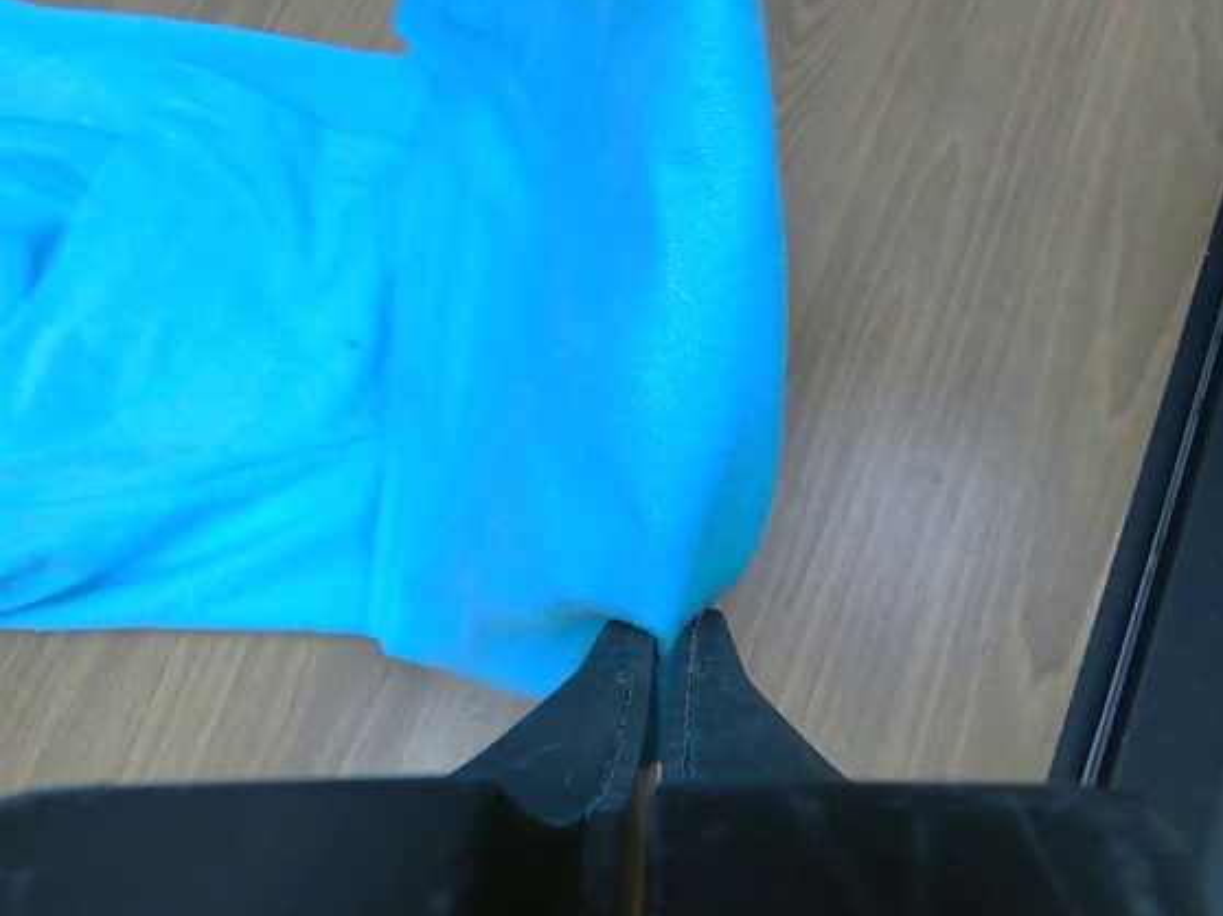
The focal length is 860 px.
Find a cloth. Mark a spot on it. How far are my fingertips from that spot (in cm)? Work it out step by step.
Where the fingertips would meet: at (673, 621), depth ≈ 14.9 cm
Cloth: at (391, 349), depth ≈ 30.4 cm
Ahead = object depth - fingertip depth = 30.4 - 14.9 = 15.5 cm
Right of the fingertips ≈ -10.7 cm
Down from the fingertips ≈ -7.9 cm
Total distance = sqrt(ahead^2 + right^2 + down^2) = sqrt(15.5^2 + (-10.7)^2 + (-7.9)^2) = 20.4 cm
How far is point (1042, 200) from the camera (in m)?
0.347
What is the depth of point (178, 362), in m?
0.295
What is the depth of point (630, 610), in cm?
13.4
